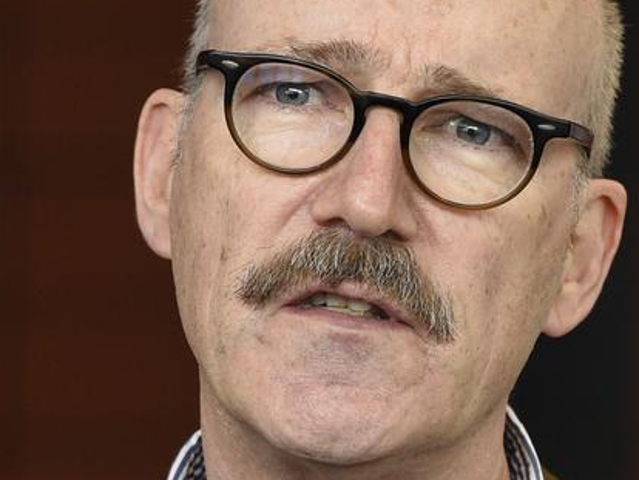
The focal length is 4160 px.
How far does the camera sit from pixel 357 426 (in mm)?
4521

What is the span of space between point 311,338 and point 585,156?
0.59 metres

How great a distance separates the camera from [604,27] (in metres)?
5.20

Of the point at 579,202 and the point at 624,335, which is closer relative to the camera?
the point at 579,202

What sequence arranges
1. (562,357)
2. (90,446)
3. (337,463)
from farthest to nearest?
1. (90,446)
2. (562,357)
3. (337,463)

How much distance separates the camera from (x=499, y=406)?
16.1 feet

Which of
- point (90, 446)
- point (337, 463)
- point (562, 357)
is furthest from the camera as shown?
point (90, 446)

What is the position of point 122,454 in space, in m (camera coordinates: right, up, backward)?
(-0.57, -0.62, -12.04)

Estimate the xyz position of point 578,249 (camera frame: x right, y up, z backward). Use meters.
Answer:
(0.32, -0.01, -5.14)

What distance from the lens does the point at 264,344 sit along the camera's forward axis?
4607 millimetres

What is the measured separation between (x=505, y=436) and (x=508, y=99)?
0.63m

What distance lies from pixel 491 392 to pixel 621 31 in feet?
2.67

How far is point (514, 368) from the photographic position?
486cm

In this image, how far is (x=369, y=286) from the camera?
4523 millimetres

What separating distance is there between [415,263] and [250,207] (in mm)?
210

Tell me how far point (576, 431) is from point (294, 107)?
467cm

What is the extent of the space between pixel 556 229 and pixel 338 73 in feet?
1.39

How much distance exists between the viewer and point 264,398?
181 inches

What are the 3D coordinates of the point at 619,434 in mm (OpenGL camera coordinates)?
(681, -441, -9433)

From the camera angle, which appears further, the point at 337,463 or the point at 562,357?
the point at 562,357

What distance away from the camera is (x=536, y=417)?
9.08 m

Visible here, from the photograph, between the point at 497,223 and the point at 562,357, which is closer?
the point at 497,223

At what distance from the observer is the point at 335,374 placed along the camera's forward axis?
452 cm
